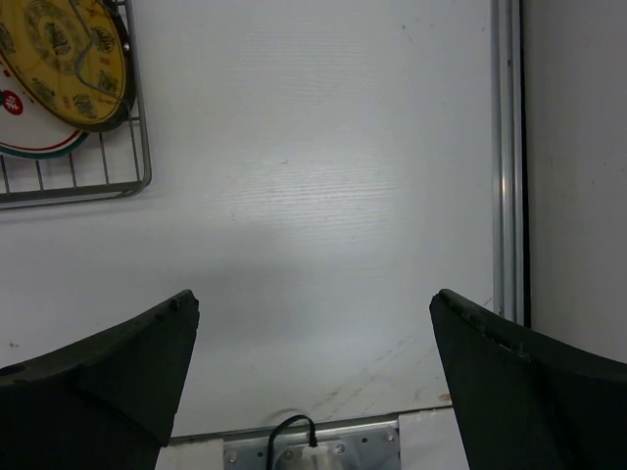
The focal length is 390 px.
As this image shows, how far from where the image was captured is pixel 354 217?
437mm

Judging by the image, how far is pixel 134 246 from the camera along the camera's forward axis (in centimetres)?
40.2

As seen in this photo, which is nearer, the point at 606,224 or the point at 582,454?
the point at 582,454

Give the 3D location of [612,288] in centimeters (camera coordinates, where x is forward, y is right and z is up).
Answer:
(40.4, 31.3, -5.4)

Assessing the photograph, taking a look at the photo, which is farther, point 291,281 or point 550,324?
point 550,324

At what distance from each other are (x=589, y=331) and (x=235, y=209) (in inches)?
16.79

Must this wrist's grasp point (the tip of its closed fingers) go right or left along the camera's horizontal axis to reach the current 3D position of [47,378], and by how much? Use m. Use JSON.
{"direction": "left", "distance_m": 0.046}

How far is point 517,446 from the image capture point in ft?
0.281

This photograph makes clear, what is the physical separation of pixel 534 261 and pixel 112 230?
1.721 feet

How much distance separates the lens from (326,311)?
43.9cm

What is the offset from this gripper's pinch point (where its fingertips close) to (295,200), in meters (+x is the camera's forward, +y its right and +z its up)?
(0.277, -0.023, 0.065)

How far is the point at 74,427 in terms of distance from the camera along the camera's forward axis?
0.073m

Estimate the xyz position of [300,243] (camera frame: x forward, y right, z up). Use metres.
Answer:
(0.429, -0.020, -0.006)

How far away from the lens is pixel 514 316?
1.622 ft

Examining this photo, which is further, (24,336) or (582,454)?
(24,336)

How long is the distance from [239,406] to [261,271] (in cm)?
15.5

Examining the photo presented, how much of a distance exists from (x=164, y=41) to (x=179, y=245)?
21.1cm

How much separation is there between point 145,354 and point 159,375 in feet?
0.040

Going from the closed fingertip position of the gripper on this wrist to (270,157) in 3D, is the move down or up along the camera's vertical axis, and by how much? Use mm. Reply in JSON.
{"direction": "up", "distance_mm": 111}

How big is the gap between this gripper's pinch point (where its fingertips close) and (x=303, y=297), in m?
0.289

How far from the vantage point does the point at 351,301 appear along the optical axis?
44.3 cm

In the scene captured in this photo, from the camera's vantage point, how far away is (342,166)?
43.2cm

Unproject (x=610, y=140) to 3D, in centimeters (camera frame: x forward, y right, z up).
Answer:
(39.0, 30.0, 10.0)

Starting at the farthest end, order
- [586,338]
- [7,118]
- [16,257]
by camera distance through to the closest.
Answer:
1. [586,338]
2. [16,257]
3. [7,118]

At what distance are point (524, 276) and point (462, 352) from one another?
0.459 metres

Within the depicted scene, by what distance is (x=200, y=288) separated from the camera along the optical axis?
0.415 metres

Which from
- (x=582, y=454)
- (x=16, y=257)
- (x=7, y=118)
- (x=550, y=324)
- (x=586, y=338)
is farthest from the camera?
(x=550, y=324)
